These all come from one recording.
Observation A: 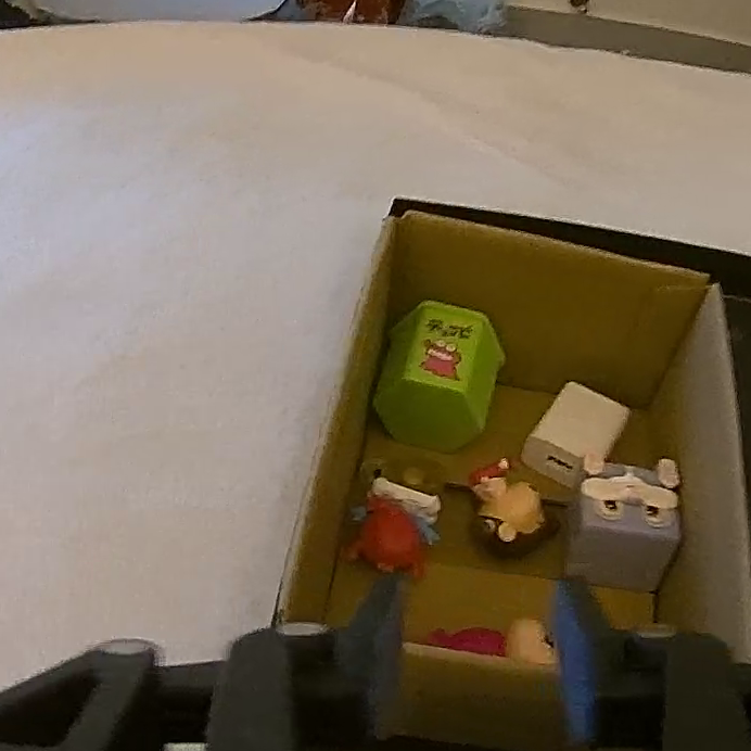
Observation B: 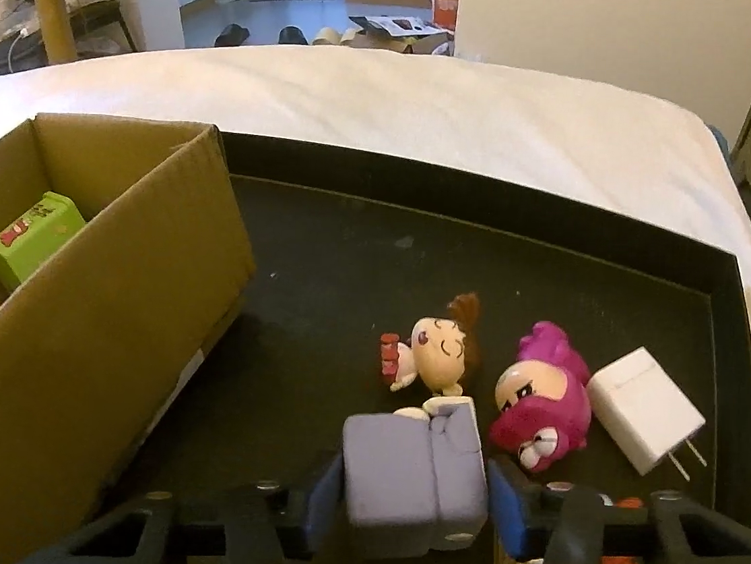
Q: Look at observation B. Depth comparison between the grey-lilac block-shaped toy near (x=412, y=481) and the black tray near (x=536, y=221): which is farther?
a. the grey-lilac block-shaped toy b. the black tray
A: b
